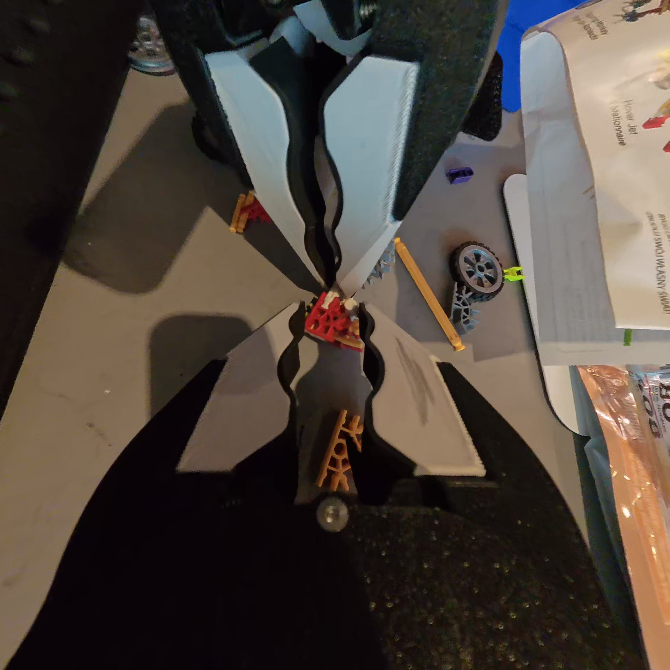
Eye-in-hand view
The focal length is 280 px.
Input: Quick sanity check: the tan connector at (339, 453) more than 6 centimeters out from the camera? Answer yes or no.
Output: Yes.
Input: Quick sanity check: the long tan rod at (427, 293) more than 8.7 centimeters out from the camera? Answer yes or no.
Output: Yes.
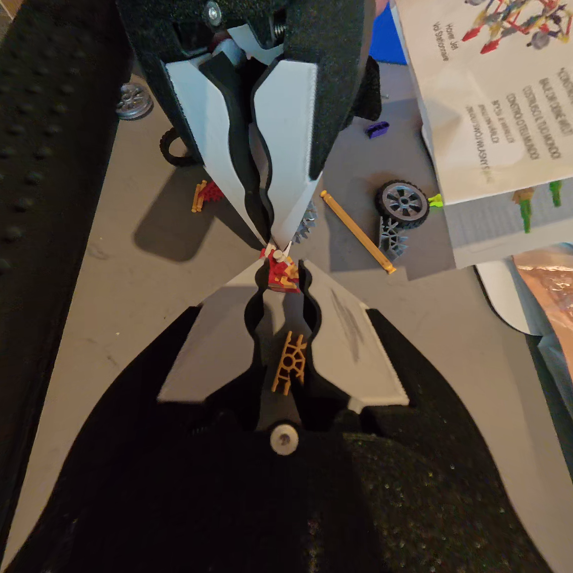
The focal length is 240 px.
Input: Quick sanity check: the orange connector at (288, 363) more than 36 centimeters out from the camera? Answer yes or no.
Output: No.
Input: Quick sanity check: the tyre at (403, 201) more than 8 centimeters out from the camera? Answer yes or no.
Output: Yes.
